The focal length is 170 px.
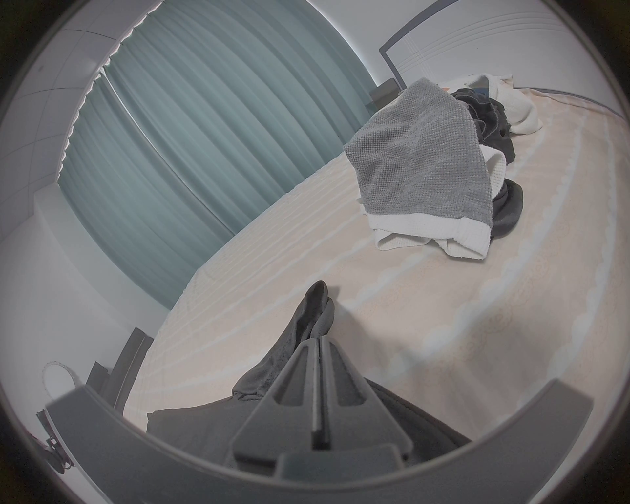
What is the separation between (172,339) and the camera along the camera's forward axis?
46.8 cm

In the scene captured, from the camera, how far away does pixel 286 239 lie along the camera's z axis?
0.420m

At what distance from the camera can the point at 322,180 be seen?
656 mm

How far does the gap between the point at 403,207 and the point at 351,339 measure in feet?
0.481

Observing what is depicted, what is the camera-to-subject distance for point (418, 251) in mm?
163

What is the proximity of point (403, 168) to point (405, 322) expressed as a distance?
171 mm

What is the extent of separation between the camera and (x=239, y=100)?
914 millimetres

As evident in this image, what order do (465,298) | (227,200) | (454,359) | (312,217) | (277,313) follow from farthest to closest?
(227,200)
(312,217)
(277,313)
(465,298)
(454,359)

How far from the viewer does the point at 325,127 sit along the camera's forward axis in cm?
111.6

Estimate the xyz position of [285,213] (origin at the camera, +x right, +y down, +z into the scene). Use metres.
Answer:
(-0.111, -0.144, 0.627)

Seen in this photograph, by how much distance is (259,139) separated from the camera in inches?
42.86

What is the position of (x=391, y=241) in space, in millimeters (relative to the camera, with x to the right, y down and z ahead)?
(92, -12, 194)

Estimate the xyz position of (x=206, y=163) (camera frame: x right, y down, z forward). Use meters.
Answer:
(-0.851, -0.687, 1.104)

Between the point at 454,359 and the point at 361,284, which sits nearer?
the point at 454,359

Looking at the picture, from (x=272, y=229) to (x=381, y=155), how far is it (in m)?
0.444

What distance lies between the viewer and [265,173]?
48.23 inches

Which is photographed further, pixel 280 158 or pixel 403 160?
pixel 280 158

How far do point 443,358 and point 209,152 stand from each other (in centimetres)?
156.9

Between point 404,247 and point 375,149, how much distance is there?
0.130 metres

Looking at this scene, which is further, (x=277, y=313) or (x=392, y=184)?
(x=277, y=313)

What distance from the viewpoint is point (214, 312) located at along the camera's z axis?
0.376m

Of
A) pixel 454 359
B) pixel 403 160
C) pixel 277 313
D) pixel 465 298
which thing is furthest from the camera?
pixel 277 313

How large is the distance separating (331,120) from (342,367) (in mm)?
1488
